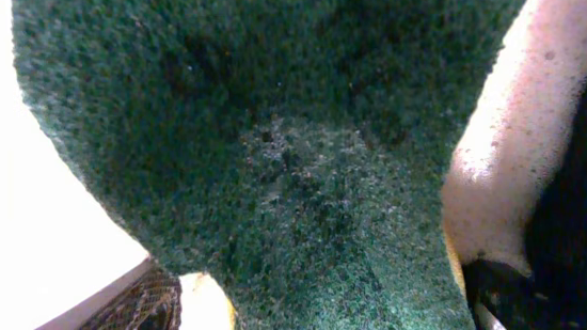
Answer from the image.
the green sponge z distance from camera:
2.7 inches
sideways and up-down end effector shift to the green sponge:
left by 0.0 inches, then up by 2.3 inches
